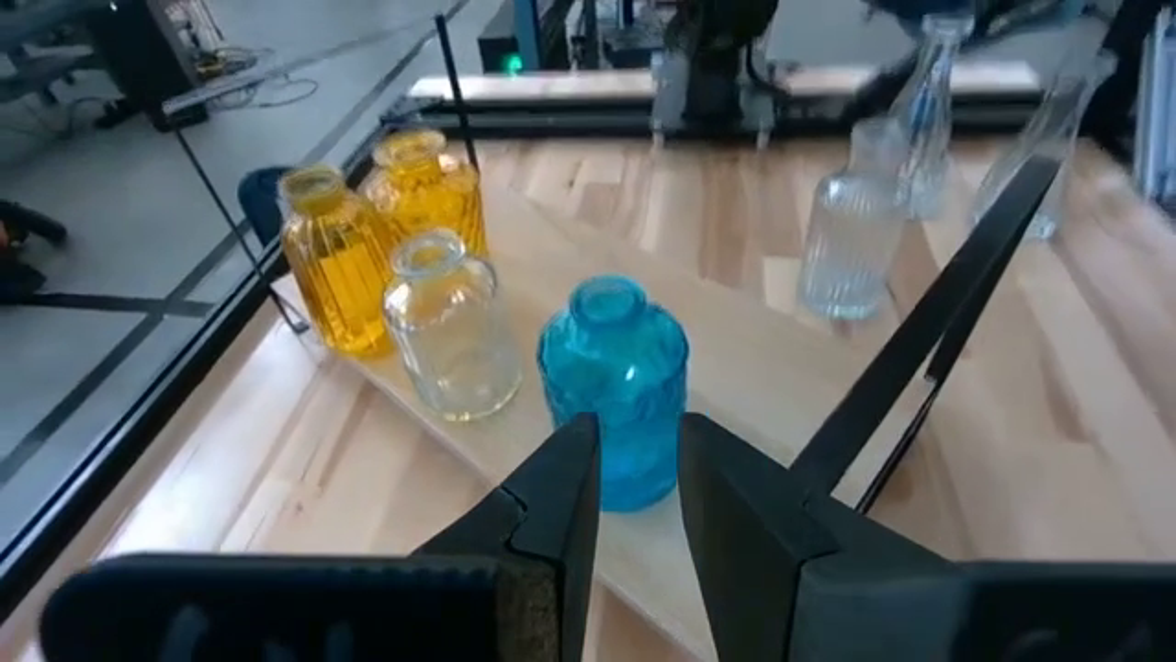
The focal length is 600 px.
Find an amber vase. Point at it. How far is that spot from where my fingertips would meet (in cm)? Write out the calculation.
Where the fingertips would meet: pixel (647, 440), depth ≈ 11.0 cm
Amber vase: pixel (337, 238), depth ≈ 33.0 cm
Forward = object depth - fingertip depth = 33.0 - 11.0 = 22.0 cm
Right of the fingertips ≈ -15.2 cm
Down from the fingertips ≈ -7.4 cm
Total distance = √(forward² + right² + down²) = √(22.0² + (-15.2)² + (-7.4)²) = 27.7 cm
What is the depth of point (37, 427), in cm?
157.1
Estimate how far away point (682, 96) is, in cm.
65.5
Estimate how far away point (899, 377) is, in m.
0.158
